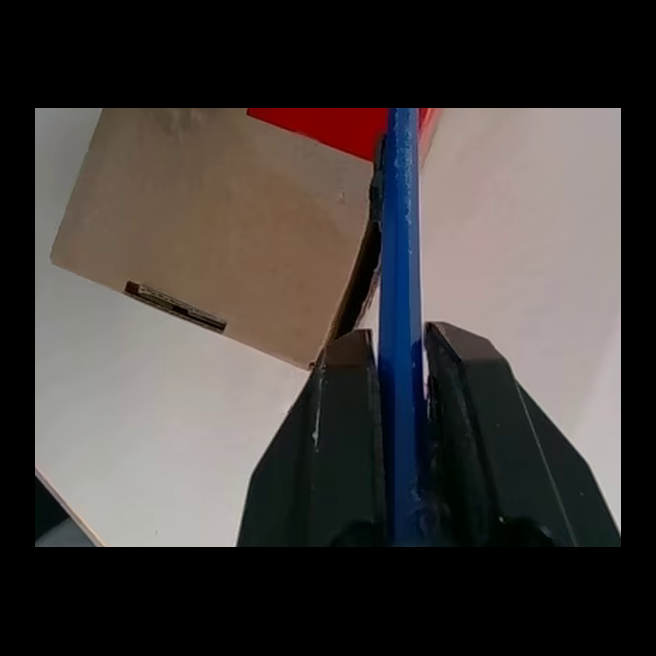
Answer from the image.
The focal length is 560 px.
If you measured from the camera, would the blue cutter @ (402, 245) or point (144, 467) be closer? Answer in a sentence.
It's the blue cutter @ (402, 245).
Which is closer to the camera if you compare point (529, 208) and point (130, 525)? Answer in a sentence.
Point (529, 208) is nearer.
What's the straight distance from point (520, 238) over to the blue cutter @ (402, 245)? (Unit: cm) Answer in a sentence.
It's about 12.7cm.
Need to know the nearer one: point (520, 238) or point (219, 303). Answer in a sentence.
Point (219, 303) is in front.
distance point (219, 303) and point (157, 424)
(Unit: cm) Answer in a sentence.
My estimate is 10.7cm.
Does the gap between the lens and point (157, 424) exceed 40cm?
no
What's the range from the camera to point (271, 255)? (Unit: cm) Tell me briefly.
About 14.9cm from the camera.
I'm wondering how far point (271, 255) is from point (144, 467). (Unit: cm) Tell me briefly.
roughly 13.6cm
